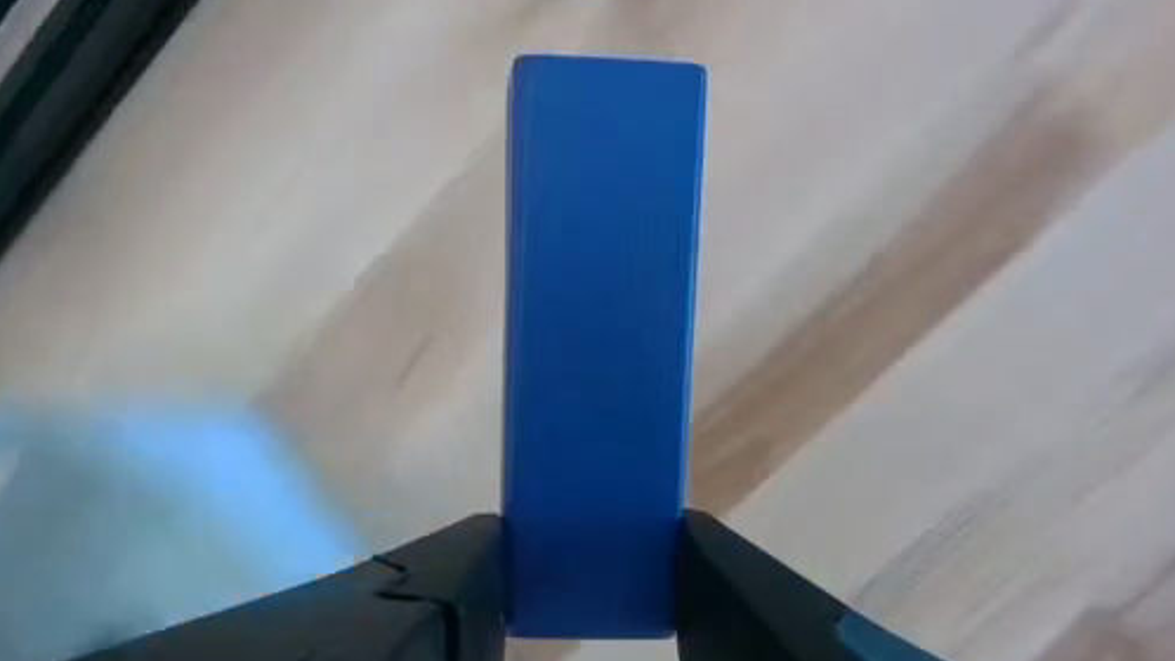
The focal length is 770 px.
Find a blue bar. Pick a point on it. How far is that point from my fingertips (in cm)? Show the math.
Where the fingertips would meet: pixel (583, 554), depth ≈ 11.0 cm
Blue bar: pixel (607, 114), depth ≈ 9.8 cm
Forward = object depth - fingertip depth = 9.8 - 11.0 = -1.2 cm
Right of the fingertips ≈ 0.2 cm
Down from the fingertips ≈ -5.8 cm
Straight-line distance = √(forward² + right² + down²) = √((-1.2)² + 0.2² + (-5.8)²) = 5.9 cm
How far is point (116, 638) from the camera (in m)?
0.27
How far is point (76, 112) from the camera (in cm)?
24.1
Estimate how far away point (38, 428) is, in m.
0.27
